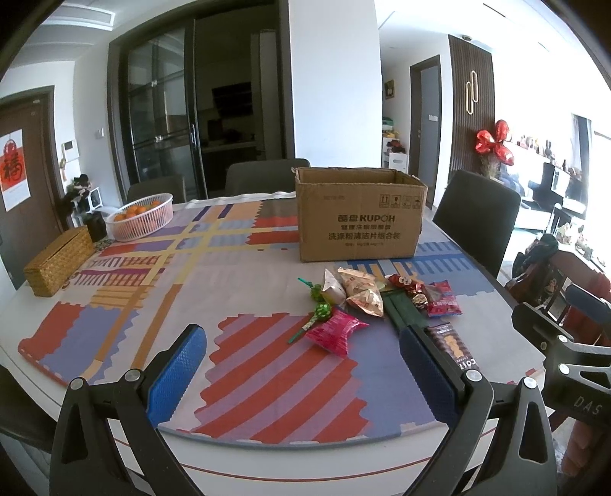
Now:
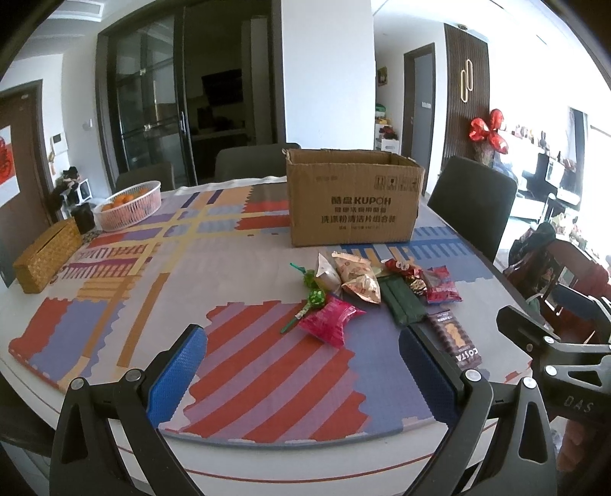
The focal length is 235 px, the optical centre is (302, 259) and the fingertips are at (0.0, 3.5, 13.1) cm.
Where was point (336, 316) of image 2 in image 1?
[341, 328]
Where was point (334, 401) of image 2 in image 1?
[337, 406]
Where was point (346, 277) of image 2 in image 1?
[350, 291]
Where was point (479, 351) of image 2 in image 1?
[477, 362]
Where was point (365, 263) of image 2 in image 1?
[369, 278]
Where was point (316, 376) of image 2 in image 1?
[321, 383]
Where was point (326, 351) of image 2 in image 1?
[331, 361]
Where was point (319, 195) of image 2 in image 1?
[326, 213]
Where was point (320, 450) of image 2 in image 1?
[322, 451]
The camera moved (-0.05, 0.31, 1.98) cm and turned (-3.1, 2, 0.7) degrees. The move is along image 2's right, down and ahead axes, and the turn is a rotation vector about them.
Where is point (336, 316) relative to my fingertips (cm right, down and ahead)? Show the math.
In image 1: (341, 328)
Lens distortion: small
Without the rotation = (341, 328) rotated by (3.1, -2, -0.7) degrees = (333, 314)
Parallax in x = 333 - 336 = -3 px, too small to triangulate
Depth by eye: about 25.3 cm
Right of the camera: about 3.7 cm
Down from the camera: about 6.3 cm
Offset = (right, down, depth) - fingertips = (3.7, 6.3, 25.3) - (0.0, 3.5, 13.1) = (3.7, 2.8, 12.2) cm
Between the fingers? no
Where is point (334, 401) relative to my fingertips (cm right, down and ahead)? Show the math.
In image 1: (337, 406)
Lens distortion: too large to triangulate
Depth by eye: about 19.7 cm
Right of the camera: about 3.1 cm
Down from the camera: about 13.8 cm
Offset = (right, down, depth) - fingertips = (3.1, 13.8, 19.7) - (0.0, 3.5, 13.1) = (3.1, 10.3, 6.6) cm
Between the fingers? no
